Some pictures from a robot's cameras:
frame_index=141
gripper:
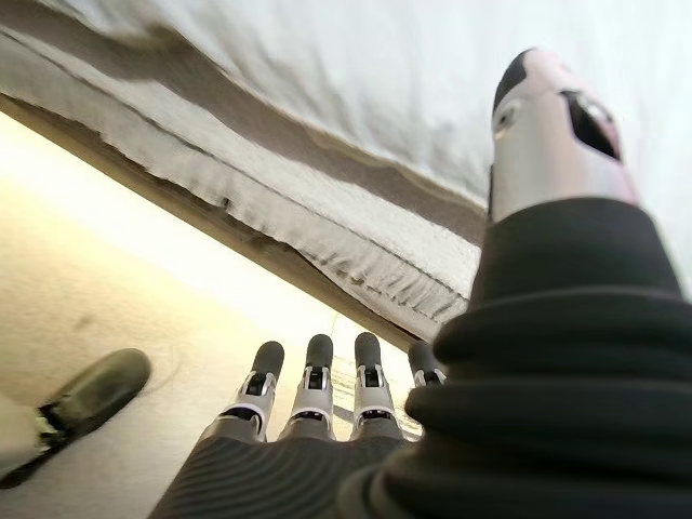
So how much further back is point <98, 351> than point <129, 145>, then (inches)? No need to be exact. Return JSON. {"estimate_in": 3}
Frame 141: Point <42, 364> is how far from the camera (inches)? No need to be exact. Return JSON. {"estimate_in": 13}
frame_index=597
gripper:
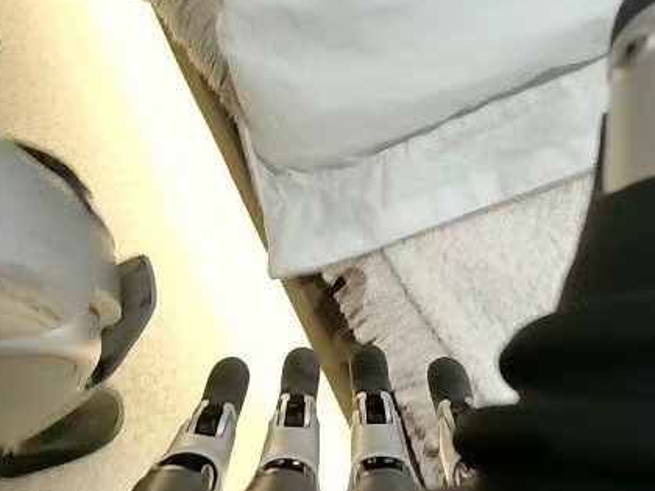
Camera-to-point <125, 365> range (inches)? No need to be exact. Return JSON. {"estimate_in": 15}
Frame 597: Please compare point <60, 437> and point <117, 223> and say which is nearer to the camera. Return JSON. {"estimate": "point <60, 437>"}
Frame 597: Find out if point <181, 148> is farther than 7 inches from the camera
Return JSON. {"estimate": true}
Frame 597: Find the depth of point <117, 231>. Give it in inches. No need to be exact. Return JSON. {"estimate_in": 17}
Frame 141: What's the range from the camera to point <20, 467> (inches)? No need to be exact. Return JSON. {"estimate_in": 12}
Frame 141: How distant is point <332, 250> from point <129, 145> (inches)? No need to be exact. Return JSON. {"estimate_in": 8}
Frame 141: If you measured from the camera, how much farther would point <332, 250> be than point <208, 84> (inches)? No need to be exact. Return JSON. {"estimate_in": 3}
